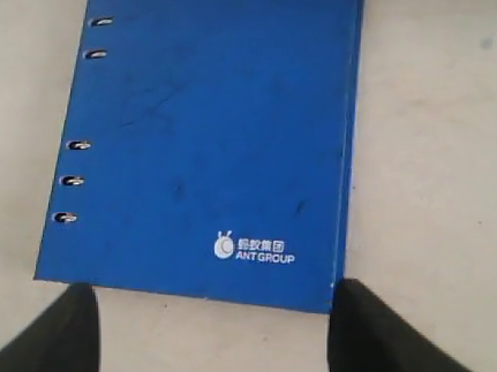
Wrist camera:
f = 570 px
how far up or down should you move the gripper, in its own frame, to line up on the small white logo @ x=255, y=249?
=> 4.1 centimetres down
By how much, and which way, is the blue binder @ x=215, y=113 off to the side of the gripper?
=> 0.3 centimetres right
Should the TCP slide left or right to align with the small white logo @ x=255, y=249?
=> Right
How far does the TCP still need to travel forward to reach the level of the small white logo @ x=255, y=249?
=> 10.7 centimetres
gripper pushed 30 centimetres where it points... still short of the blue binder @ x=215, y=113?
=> Nope
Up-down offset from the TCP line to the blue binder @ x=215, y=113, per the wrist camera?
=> 0.5 centimetres up
